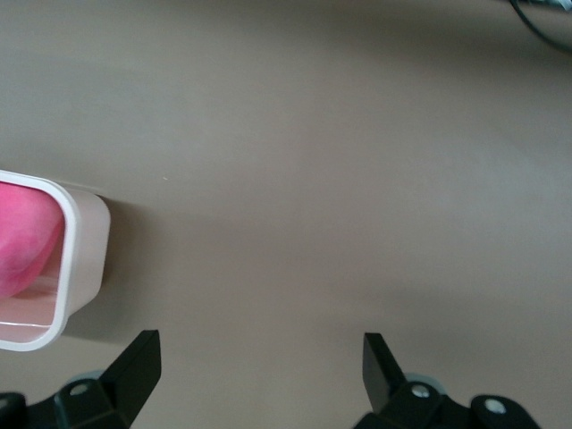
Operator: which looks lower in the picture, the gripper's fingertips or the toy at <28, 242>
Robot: the gripper's fingertips
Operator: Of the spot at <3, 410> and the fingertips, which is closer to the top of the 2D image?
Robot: the fingertips
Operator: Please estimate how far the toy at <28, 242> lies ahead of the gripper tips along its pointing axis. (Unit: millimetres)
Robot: 295
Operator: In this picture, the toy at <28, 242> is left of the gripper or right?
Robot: left
